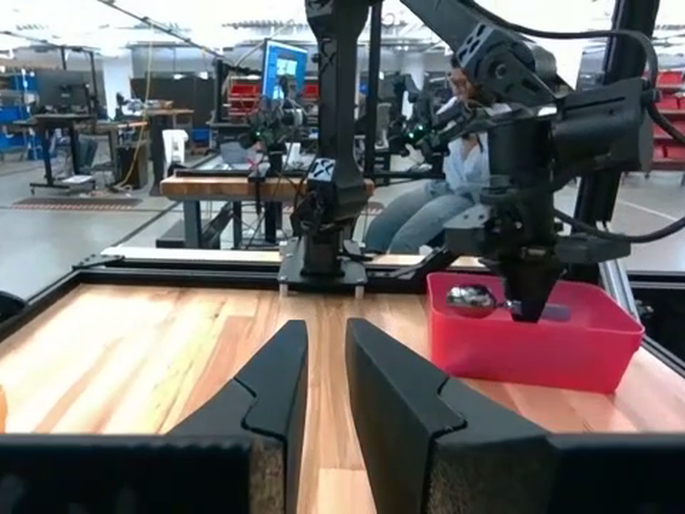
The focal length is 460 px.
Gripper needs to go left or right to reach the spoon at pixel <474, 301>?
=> right
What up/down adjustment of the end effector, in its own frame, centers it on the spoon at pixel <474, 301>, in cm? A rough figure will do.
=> 15 centimetres down
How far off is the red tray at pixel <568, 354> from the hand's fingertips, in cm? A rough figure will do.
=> 41 centimetres
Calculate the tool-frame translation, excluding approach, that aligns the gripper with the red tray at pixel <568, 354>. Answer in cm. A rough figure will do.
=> 25 centimetres to the right / 17 centimetres down
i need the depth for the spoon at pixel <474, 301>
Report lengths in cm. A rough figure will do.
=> 49 centimetres
